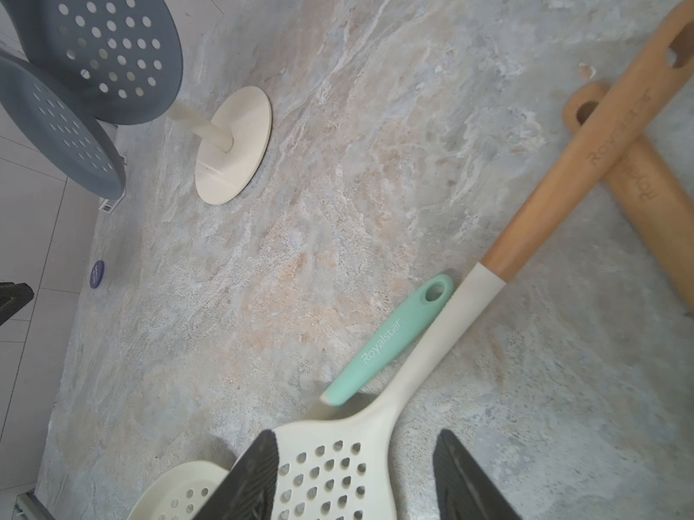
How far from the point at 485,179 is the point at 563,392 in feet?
0.396

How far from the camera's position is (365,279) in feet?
0.726

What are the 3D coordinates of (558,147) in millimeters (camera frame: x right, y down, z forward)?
(121, -60, 168)

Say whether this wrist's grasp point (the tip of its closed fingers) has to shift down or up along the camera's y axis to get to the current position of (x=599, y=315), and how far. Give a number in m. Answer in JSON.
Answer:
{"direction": "up", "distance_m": 0.030}

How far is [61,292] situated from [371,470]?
76.8cm

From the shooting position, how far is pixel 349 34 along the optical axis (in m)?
0.294

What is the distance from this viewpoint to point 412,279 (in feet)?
0.657

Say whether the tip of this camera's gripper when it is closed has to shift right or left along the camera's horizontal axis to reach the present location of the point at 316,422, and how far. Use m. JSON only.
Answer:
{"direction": "left", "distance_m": 0.024}

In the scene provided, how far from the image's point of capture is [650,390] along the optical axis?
0.124m

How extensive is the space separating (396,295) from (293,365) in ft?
0.348

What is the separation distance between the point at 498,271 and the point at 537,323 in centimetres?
3.7

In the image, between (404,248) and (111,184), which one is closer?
(404,248)

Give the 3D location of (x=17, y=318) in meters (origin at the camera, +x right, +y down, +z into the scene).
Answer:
(-0.635, 0.106, 0.572)

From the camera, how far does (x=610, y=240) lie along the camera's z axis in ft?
0.474

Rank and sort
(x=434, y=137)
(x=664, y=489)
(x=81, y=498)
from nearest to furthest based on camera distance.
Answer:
(x=664, y=489) → (x=434, y=137) → (x=81, y=498)

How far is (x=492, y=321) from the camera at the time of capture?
0.545 feet

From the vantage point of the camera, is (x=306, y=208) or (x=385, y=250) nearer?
(x=385, y=250)

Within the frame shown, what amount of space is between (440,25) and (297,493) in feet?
1.115

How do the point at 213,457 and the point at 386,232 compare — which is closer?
the point at 386,232

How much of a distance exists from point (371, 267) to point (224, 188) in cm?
23.0

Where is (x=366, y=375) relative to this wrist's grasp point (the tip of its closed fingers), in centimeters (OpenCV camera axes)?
(1.1, 1.9, 10.4)

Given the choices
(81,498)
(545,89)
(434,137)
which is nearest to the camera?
(545,89)

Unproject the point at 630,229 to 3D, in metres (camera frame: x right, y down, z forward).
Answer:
(0.140, -0.014, 0.141)

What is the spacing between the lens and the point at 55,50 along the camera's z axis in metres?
0.230

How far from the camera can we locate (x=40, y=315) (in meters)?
0.599

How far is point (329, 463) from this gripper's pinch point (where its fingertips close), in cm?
13.1

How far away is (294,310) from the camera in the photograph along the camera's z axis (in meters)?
0.255
